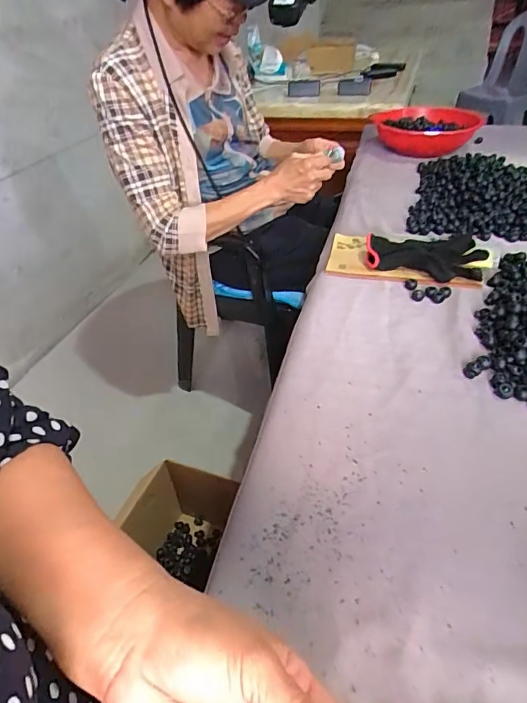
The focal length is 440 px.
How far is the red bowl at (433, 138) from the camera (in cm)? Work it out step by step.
Edges: (371, 121), (486, 121)
Physical size ≈ 28.7 cm
Apparent size = 486 - 371 = 115 px
Distance from the camera = focal length · physical size / apparent size = 440 · 28.7 / 115 = 109.8 cm
